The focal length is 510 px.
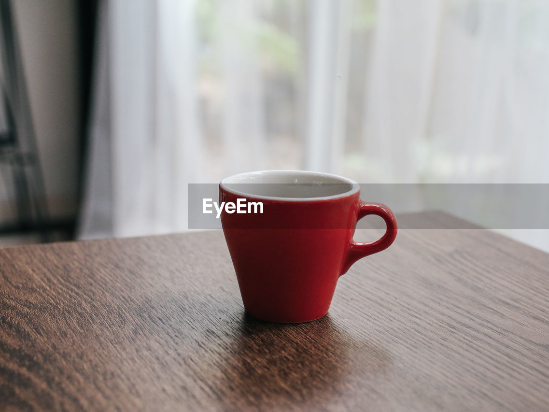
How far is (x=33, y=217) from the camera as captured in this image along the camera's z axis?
82.1 inches

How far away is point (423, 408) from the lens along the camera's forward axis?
1.04 feet

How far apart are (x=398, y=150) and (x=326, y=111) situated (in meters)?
0.41

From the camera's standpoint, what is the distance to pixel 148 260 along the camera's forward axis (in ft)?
1.80

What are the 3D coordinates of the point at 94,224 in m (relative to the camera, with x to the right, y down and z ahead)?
(-0.69, 0.07, 1.96)

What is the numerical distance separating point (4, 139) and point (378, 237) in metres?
1.71

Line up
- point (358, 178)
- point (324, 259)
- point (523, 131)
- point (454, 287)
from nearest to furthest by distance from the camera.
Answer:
point (324, 259)
point (454, 287)
point (523, 131)
point (358, 178)

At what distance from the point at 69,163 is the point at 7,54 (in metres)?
0.51

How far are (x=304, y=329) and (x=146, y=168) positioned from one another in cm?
151

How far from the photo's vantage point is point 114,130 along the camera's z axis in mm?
1806

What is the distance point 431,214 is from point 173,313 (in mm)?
442

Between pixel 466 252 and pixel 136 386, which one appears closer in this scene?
pixel 136 386

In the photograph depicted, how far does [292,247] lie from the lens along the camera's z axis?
1.27 feet

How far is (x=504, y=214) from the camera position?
3.43 ft

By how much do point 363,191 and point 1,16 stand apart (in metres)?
1.39

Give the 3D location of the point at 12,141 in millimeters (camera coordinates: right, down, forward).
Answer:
(-962, -238, 1891)

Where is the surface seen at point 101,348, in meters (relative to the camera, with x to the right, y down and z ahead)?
(-0.13, 0.10, 0.37)

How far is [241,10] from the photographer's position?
5.36ft

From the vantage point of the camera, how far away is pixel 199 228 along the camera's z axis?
1.86 m

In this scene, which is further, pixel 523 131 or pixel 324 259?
pixel 523 131

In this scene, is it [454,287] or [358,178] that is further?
[358,178]

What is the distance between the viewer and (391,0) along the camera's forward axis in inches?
50.9

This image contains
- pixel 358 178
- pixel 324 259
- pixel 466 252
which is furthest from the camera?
pixel 358 178
